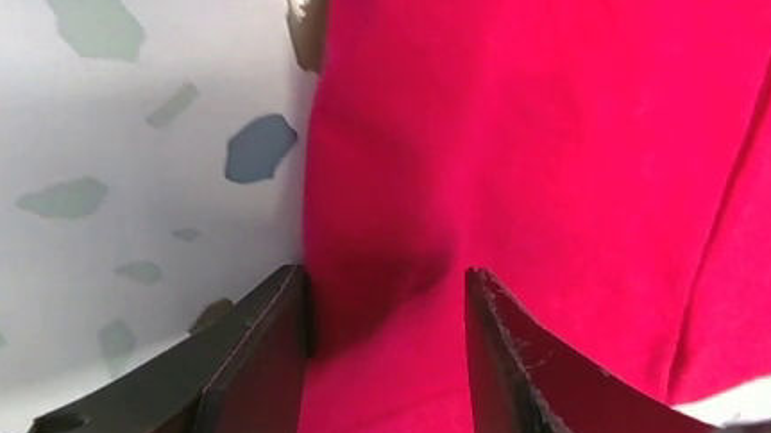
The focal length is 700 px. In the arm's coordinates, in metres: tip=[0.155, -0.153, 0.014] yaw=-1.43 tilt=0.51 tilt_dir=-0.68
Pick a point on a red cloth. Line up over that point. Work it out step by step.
Red cloth: pixel (655, 59)
Going straight down, the gripper lands at: (381, 273)
Offset right in the image ~ 0.066 m
Offset up in the image ~ 0.039 m
Image right, in the arm's axes = (cos(yaw), sin(yaw)) = (cos(-1.43), sin(-1.43)) = (0.140, -0.990)
Image up, in the arm's axes = (-sin(yaw), cos(yaw)) = (0.990, 0.140)
Move = offset right * image right + offset up * image up = 0.066 * (0.140, -0.990) + 0.039 * (0.990, 0.140) = (0.048, -0.060) m
New position = tip + move = (0.155, -0.153) + (0.048, -0.060) = (0.203, -0.213) m
Distance to move = sqrt(0.048**2 + (-0.060)**2) = 0.077 m
Already lined up (within 0.02 m)? 0.077 >= 0.02, so no
